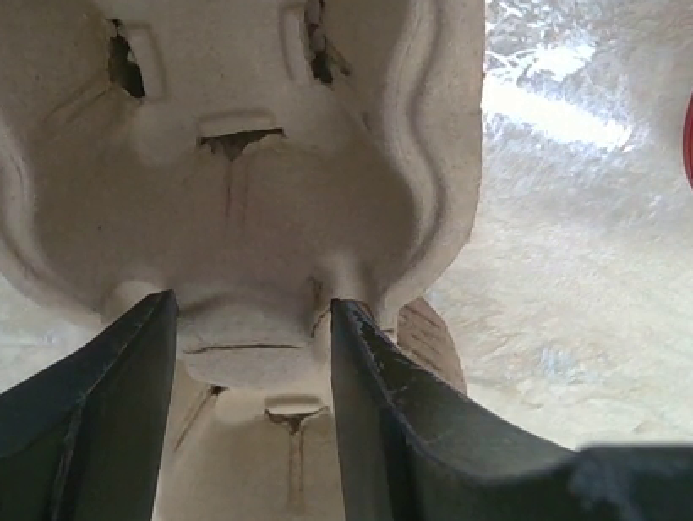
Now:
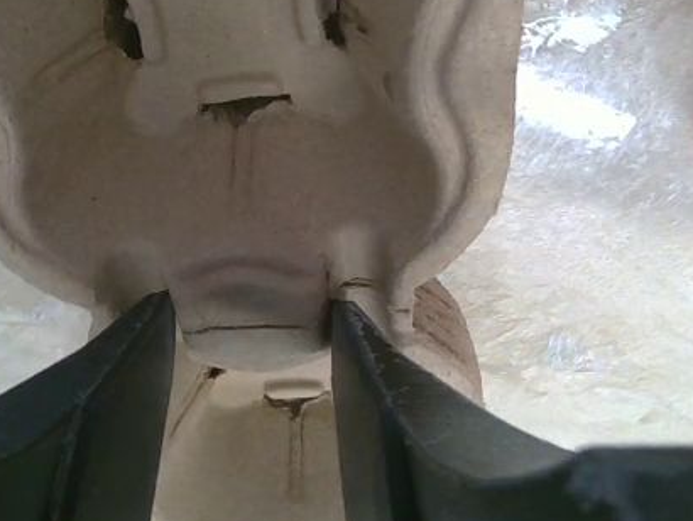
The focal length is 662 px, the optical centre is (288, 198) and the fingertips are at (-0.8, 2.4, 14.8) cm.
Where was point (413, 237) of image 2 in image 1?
[394, 263]
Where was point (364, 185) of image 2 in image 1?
[356, 213]
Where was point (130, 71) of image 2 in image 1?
[133, 109]
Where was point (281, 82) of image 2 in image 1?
[273, 116]
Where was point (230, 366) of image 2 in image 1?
[229, 383]
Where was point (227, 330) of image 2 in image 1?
[224, 350]
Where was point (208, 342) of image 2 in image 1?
[207, 361]
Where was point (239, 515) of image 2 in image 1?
out of view
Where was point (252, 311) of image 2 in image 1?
[247, 331]
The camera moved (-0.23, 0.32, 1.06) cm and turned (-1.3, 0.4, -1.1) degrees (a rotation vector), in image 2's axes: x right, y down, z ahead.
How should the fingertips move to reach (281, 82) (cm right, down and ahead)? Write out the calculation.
In image 1: (273, 116)
Lens distortion: small, but the parallax is too slight for a reliable depth
Depth by eye ≈ 15.0 cm
Right of the camera = (x - centre x) * depth / focal length = (281 - 288) * 15.0 / 662 = -0.2 cm
Down from the camera = (y - centre y) * depth / focal length = (82 - 198) * 15.0 / 662 = -2.6 cm
Offset = (right, down, depth) - fingertips = (-0.2, -2.6, 15.0) - (-0.8, 2.4, 14.8) = (0.6, -5.0, 0.2) cm
Between the fingers? no
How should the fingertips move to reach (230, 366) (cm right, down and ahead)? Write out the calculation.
In image 1: (229, 383)
Lens distortion: small
Corrected for the turn = (229, 383) rotated by (1.3, -0.4, 1.1) degrees = (221, 366)
Parallax in x = 221 - 230 = -9 px, too small to triangulate
Depth by eye ≈ 14.8 cm
Right of the camera = (x - centre x) * depth / focal length = (230 - 288) * 14.8 / 662 = -1.3 cm
Down from the camera = (y - centre y) * depth / focal length = (366 - 198) * 14.8 / 662 = 3.8 cm
Offset = (right, down, depth) - fingertips = (-1.3, 3.8, 14.8) - (-0.8, 2.4, 14.8) = (-0.5, 1.4, 0.0) cm
Between the fingers? yes
